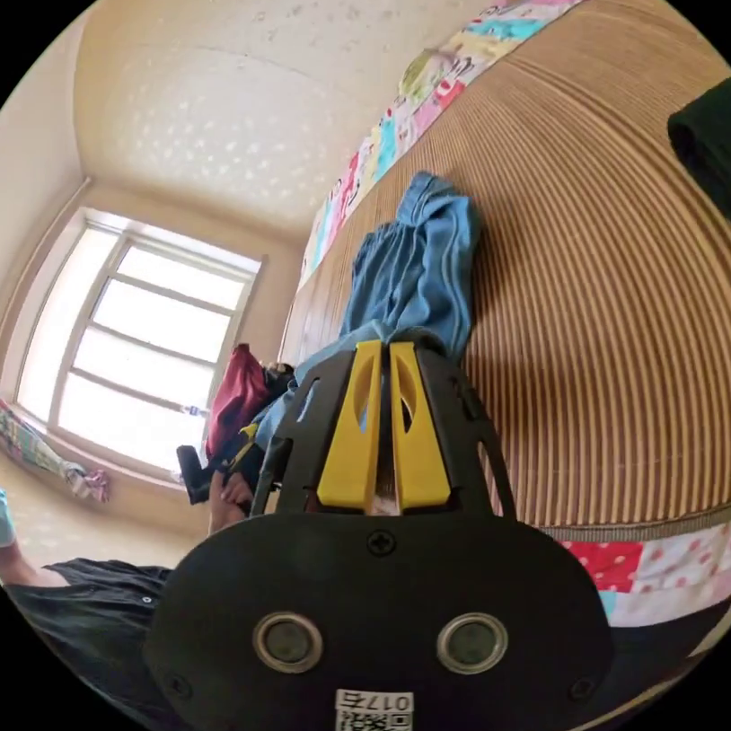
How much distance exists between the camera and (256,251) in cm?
218.7

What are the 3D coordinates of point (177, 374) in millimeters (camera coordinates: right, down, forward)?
(-1671, 100, 1904)

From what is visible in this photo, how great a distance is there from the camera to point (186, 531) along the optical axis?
5.163 feet

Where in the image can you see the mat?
(614, 286)

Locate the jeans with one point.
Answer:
[421, 269]

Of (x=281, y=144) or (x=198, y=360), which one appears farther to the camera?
(x=198, y=360)

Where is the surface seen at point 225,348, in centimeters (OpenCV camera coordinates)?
(-125.7, -13.4, 208.5)

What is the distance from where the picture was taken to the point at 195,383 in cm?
196.2

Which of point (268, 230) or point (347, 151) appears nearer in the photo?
point (347, 151)

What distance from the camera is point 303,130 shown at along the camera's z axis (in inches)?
49.85

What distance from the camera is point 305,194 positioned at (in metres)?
1.83

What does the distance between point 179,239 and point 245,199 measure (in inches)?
30.62

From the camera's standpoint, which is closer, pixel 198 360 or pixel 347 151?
pixel 347 151

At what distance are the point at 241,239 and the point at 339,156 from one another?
1.26 m

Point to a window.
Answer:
(129, 340)

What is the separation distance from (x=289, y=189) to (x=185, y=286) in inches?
52.59

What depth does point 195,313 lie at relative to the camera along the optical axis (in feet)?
6.71

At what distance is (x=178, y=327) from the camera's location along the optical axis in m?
1.96

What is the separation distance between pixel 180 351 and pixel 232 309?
629 mm

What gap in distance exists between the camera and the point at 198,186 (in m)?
1.69
